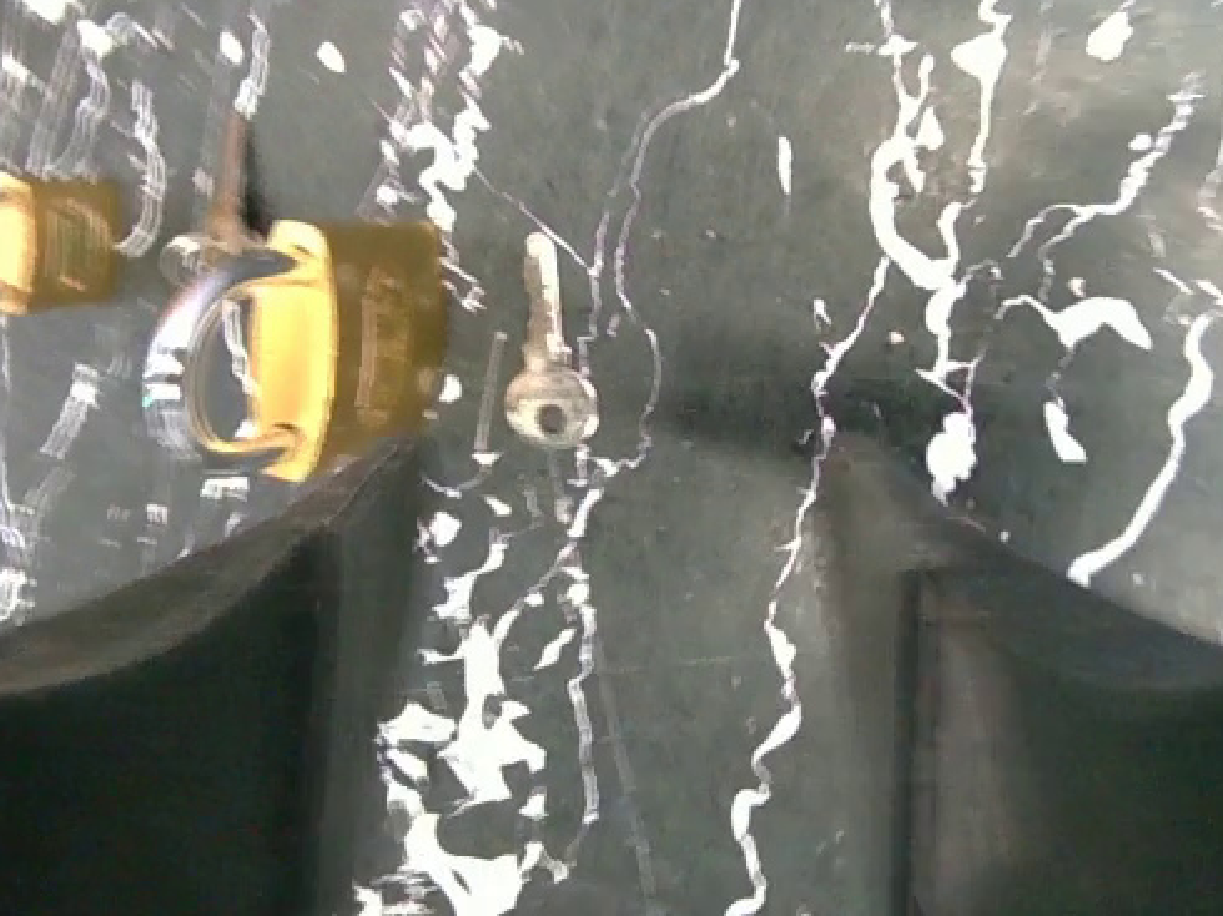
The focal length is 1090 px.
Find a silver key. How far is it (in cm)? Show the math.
Location: (547, 403)
Edges: (551, 243), (551, 448)
Apparent span = 448 - 243 = 205 px
Real span ≈ 4.2 cm
Depth = focal length × real span / apparent span = 1090 × 4.2 / 205 = 22.3 cm
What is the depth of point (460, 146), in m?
0.224
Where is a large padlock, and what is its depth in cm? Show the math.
Location: (343, 285)
Edges: (291, 480), (300, 223)
Apparent span = √((300 - 291)² + (480 - 223)²) = 257 px
Real span ≈ 4.7 cm
Depth = focal length × real span / apparent span = 1090 × 4.7 / 257 = 19.9 cm
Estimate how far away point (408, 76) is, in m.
0.226
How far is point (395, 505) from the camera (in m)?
0.128
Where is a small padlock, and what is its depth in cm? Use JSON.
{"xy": [48, 218], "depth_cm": 23.6}
